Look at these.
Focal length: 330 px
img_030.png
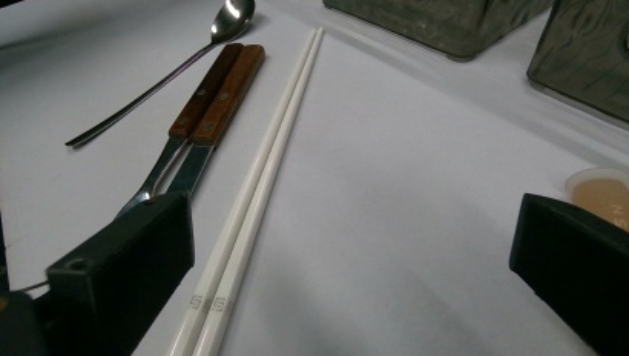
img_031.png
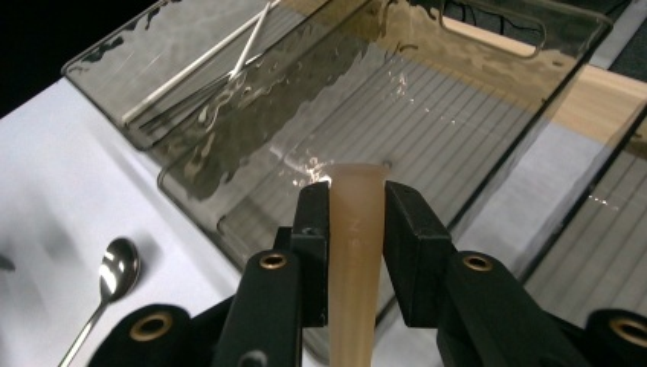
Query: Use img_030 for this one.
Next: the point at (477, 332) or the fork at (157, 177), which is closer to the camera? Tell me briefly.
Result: The point at (477, 332) sits closer.
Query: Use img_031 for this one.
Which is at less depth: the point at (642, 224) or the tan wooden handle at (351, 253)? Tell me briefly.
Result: The tan wooden handle at (351, 253) is the nearer one.
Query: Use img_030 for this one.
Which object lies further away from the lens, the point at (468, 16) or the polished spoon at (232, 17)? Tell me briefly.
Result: That's the polished spoon at (232, 17).
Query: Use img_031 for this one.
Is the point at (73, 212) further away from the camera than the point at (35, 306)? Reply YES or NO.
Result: YES
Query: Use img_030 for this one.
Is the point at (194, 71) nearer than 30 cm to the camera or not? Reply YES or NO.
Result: YES
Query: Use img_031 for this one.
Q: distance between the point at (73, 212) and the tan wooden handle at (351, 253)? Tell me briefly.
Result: Just about 32.6 cm.
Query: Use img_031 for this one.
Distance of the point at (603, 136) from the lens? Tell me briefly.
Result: It's about 23.7 cm away.
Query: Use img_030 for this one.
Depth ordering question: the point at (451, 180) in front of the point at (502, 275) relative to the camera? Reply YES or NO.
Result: NO
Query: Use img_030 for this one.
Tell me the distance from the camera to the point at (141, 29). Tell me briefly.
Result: About 32.1 cm.
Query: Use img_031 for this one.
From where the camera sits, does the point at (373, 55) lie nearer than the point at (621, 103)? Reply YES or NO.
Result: NO
